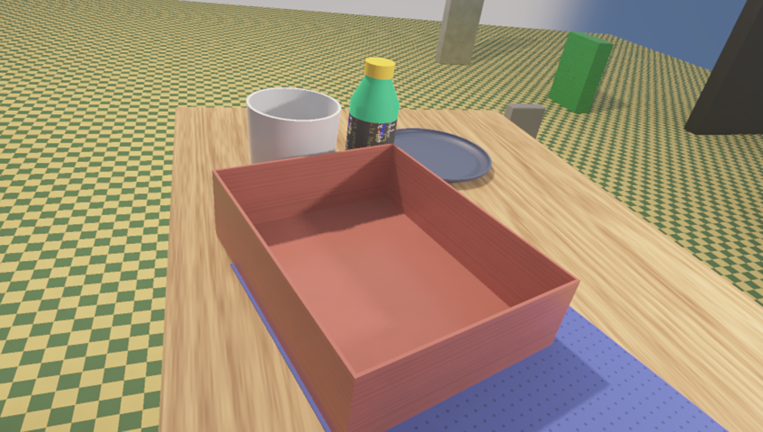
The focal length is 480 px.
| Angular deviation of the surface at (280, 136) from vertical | 2 deg |
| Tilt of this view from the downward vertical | 58 deg |
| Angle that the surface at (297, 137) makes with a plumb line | 2 deg |
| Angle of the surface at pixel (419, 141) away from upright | 90 deg |
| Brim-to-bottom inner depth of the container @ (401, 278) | 62 millimeters |
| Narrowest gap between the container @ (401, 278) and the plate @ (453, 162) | 56 millimeters |
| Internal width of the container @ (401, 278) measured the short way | 179 millimeters |
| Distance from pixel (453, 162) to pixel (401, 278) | 258 millimeters |
